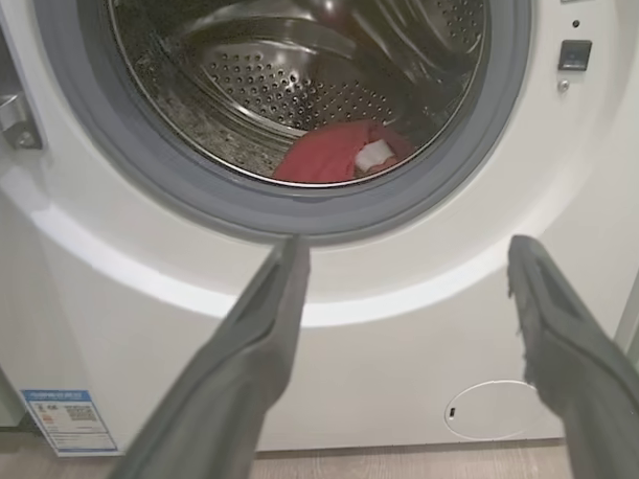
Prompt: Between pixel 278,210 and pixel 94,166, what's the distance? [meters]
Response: 0.141

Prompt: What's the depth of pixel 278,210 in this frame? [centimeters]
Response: 45.3

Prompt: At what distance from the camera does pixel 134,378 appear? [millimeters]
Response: 550

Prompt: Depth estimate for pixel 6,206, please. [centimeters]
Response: 43.0

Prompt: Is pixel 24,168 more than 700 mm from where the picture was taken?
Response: No

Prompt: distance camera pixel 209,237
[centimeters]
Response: 45.5

